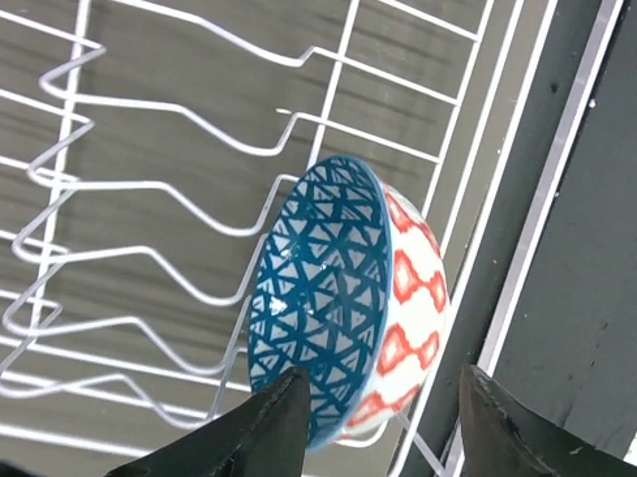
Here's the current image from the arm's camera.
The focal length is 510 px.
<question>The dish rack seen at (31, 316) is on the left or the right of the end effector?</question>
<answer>Left</answer>
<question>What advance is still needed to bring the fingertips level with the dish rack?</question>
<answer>3.3 in</answer>
